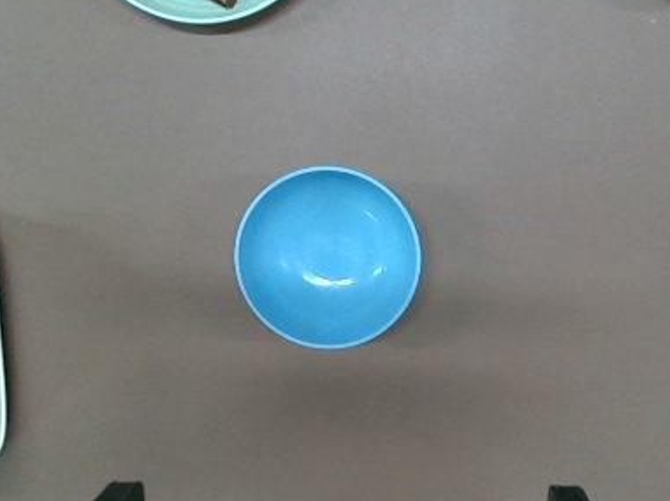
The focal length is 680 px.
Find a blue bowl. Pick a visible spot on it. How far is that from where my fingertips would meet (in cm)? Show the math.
Where the fingertips would meet: pixel (349, 500), depth: about 16.4 cm
Blue bowl: pixel (326, 245), depth: about 53.5 cm
Ahead = object depth - fingertip depth = 53.5 - 16.4 = 37.1 cm
Right of the fingertips: about -4.2 cm
Down from the fingertips: about -6.1 cm
Straight-line distance = sqrt(ahead^2 + right^2 + down^2) = sqrt(37.1^2 + (-4.2)^2 + (-6.1)^2) = 37.8 cm
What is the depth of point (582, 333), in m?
0.56
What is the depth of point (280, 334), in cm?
50.3
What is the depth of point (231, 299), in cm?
55.1
